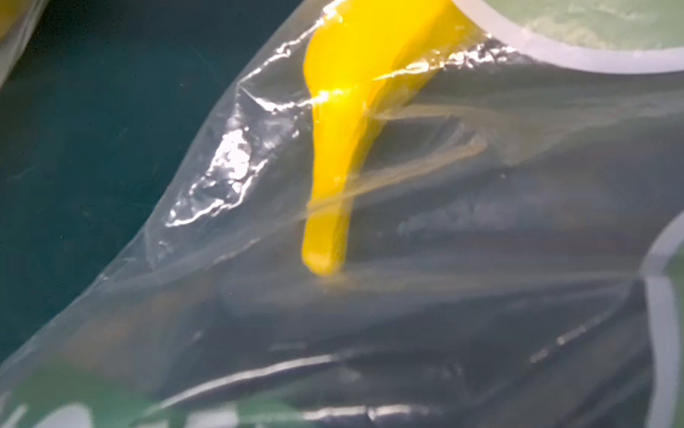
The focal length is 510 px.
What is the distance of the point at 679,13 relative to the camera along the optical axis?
10.5 centimetres

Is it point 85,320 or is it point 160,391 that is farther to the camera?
point 85,320

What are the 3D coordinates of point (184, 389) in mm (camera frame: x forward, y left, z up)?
(128, 35, -36)

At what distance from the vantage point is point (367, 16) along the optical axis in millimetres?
133

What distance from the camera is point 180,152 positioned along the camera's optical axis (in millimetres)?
175

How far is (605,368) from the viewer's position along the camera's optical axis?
4.50 inches

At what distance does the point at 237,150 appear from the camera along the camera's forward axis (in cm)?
15.4

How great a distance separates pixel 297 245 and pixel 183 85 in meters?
0.084

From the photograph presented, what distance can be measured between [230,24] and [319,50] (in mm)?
76

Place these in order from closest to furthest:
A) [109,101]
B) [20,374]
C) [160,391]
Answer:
1. [160,391]
2. [20,374]
3. [109,101]

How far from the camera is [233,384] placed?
5.02 inches

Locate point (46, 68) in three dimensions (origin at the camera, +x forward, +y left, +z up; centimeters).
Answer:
(20.5, 11.3, 5.4)

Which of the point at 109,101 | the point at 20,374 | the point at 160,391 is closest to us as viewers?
the point at 160,391

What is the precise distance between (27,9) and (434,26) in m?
0.167

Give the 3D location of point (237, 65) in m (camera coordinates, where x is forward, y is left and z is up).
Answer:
(0.188, 0.038, 0.052)

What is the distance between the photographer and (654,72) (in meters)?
0.110

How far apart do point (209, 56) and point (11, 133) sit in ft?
0.237

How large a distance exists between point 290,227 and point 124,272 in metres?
0.050

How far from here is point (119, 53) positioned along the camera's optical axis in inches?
7.95

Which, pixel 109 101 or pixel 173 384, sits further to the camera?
pixel 109 101

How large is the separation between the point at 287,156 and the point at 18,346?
0.086 m

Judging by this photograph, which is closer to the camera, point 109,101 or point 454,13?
point 454,13

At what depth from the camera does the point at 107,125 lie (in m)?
0.187
